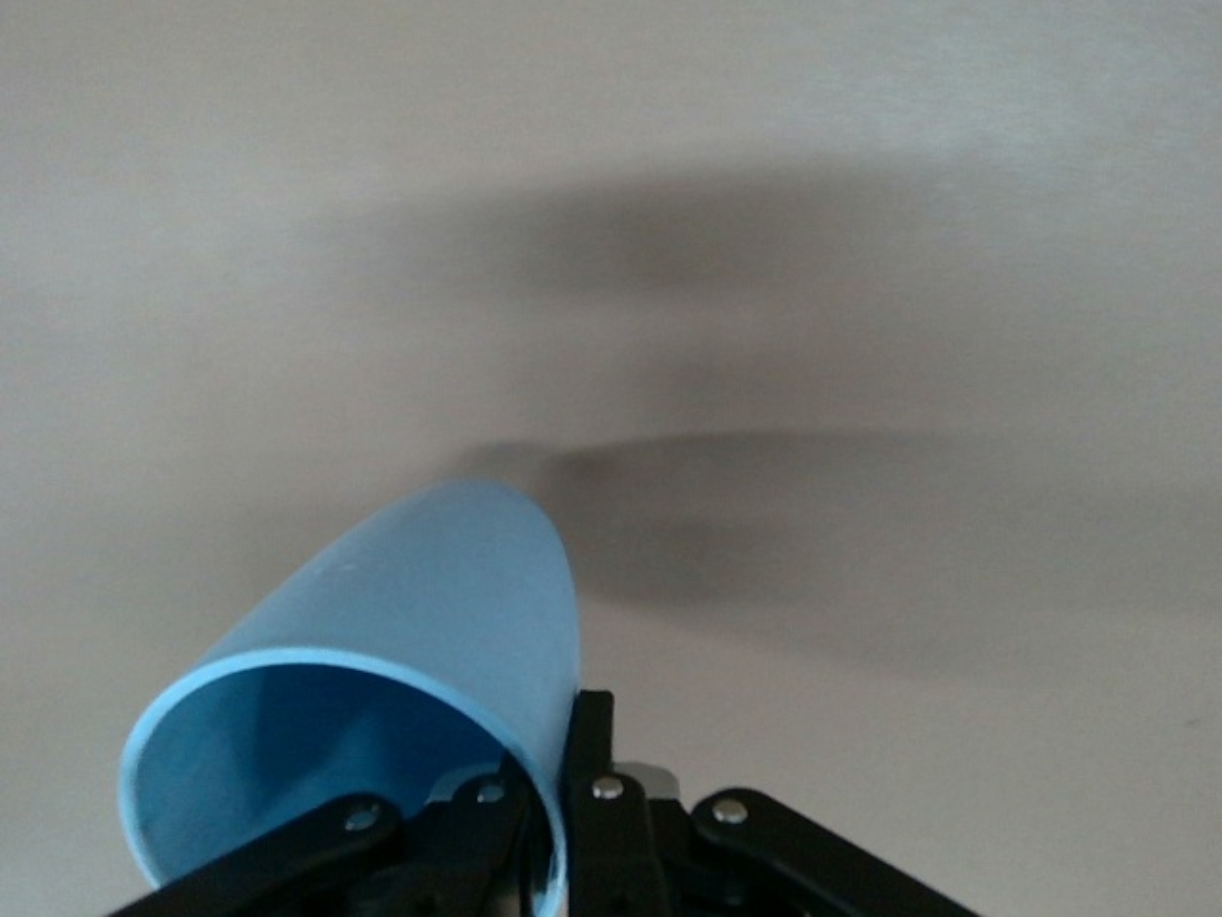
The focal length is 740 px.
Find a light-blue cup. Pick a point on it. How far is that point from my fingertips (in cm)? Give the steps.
Where the fingertips would meet: pixel (567, 730), depth ≈ 16.4 cm
Light-blue cup: pixel (413, 658), depth ≈ 11.8 cm
Forward = object depth - fingertip depth = 11.8 - 16.4 = -4.6 cm
Right of the fingertips ≈ -2.2 cm
Down from the fingertips ≈ -2.8 cm
Distance = √(forward² + right² + down²) = √((-4.6)² + (-2.2)² + (-2.8)²) = 5.8 cm
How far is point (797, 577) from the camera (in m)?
0.234
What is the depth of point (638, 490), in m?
0.238
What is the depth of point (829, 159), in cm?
19.2
